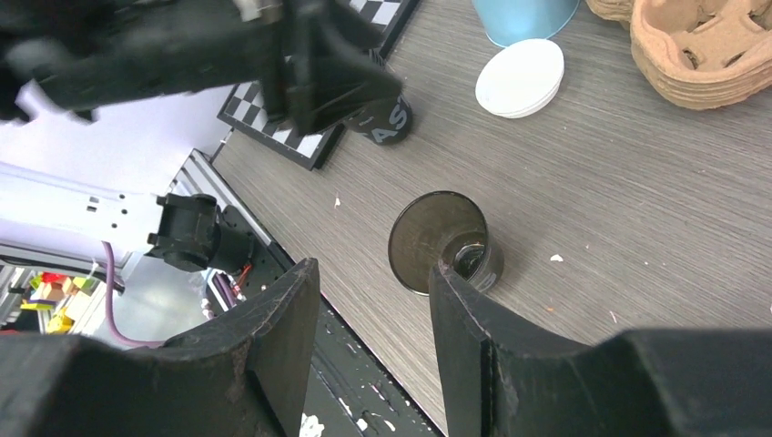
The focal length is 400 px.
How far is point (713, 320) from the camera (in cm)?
28.2
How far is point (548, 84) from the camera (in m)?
0.39
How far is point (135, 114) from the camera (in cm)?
68.0
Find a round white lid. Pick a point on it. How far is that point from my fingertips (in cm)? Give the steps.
Where the fingertips would meet: pixel (373, 271), depth ~ 14.9 cm
Round white lid: pixel (521, 76), depth ~ 41.2 cm
Ahead = object depth - fingertip depth = 41.2 - 14.9 = 26.3 cm
Right of the fingertips ~ 15.0 cm
Down from the fingertips ~ -17.2 cm
Distance = sqrt(ahead**2 + right**2 + down**2) = sqrt(26.3**2 + 15.0**2 + (-17.2)**2) = 34.8 cm
